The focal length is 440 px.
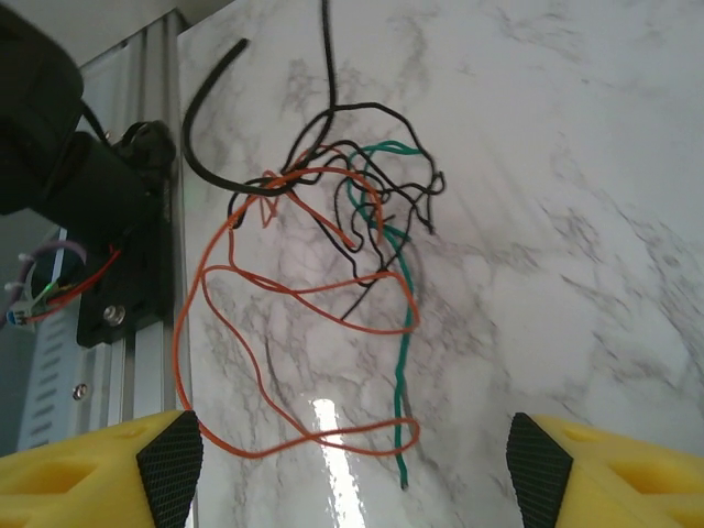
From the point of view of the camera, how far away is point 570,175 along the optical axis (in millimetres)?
212

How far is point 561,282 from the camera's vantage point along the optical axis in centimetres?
18.9

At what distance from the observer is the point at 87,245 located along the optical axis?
0.30m

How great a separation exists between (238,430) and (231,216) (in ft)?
0.43

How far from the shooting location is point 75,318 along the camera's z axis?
30.3 centimetres

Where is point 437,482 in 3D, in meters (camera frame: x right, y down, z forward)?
(0.034, 0.085, 0.171)

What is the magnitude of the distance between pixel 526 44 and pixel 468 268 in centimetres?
15.7

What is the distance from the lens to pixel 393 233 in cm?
23.5

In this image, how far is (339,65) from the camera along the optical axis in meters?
0.33

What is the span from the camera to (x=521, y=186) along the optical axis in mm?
219

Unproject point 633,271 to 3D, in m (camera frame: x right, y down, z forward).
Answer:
(0.117, 0.002, 0.180)

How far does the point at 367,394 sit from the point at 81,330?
20.2cm

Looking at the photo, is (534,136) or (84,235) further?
(84,235)

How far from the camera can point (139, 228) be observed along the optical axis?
0.987 ft

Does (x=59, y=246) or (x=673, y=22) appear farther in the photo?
(x=59, y=246)

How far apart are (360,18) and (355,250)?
0.22m

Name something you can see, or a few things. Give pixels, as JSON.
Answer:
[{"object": "tangled cables", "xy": [340, 242]}]
